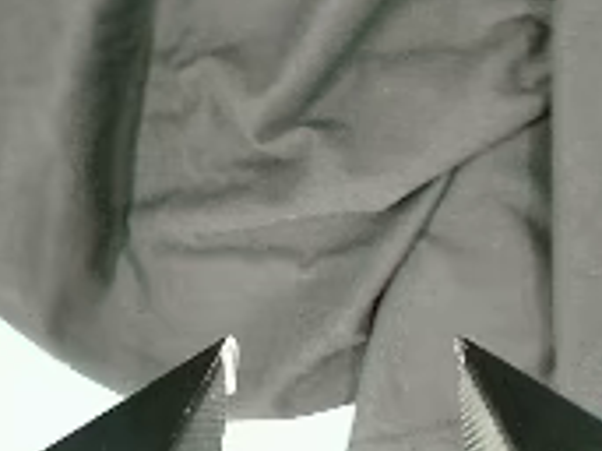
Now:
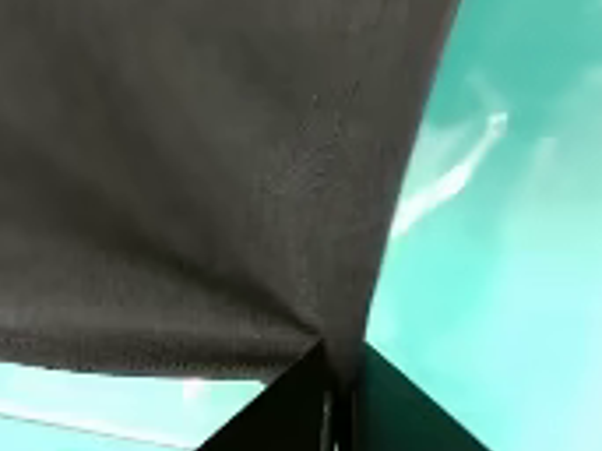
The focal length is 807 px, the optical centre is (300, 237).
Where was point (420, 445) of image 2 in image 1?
on the gripper
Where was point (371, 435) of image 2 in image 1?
on the gripper
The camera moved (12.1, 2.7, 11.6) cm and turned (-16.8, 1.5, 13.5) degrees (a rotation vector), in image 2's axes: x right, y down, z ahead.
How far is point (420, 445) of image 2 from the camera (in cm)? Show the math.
Same point in image 1: it moves with the camera, so can't triangulate
Depth ~ 11.6 cm
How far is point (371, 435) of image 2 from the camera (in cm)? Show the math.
Same point in image 1: it moves with the camera, so can't triangulate
Depth ~ 12.3 cm
